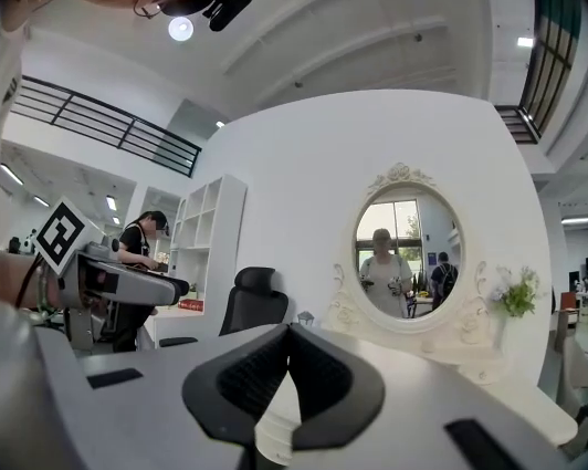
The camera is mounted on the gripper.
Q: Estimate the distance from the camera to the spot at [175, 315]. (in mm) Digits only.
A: 897
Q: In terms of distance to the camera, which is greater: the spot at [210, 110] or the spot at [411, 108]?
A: spot at [210, 110]
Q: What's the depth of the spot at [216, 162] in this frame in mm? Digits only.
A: 2404
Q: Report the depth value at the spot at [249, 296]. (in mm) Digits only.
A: 1021
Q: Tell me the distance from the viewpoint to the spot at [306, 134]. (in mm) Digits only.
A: 1196
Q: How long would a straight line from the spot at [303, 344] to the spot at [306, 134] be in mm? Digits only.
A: 1400
